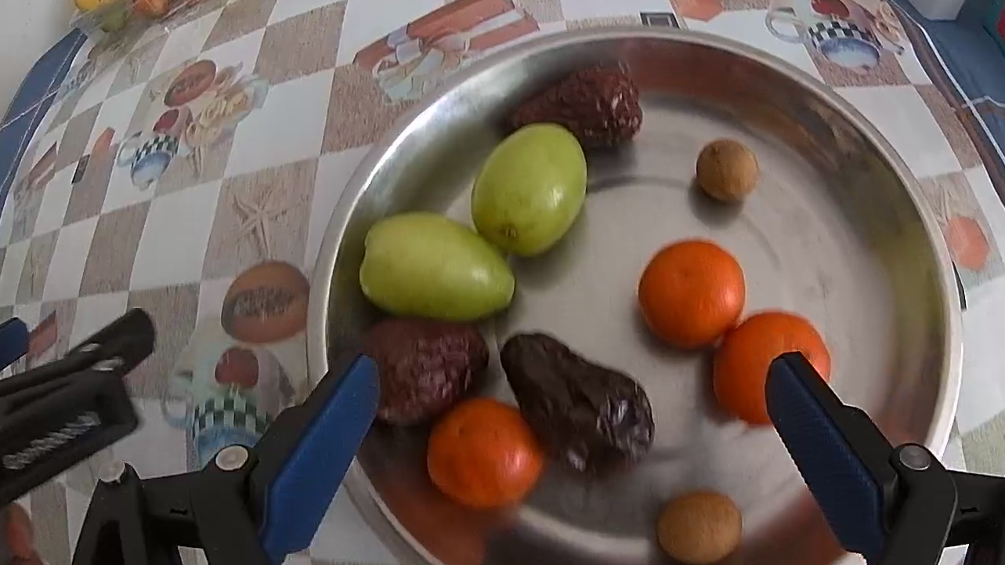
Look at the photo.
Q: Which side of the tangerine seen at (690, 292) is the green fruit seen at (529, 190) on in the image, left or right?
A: left
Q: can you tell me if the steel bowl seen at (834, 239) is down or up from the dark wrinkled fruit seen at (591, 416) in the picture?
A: up
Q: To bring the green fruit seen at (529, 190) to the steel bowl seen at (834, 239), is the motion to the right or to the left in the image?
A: right
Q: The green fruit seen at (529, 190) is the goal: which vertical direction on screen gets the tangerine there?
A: up
